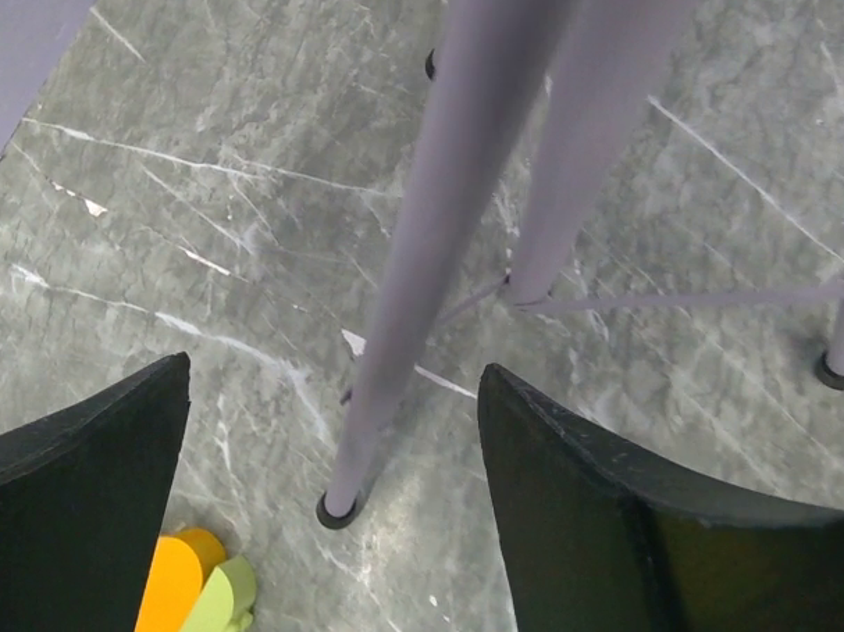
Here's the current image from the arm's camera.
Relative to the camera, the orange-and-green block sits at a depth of 28.9 centimeters.
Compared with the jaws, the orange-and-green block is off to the left.
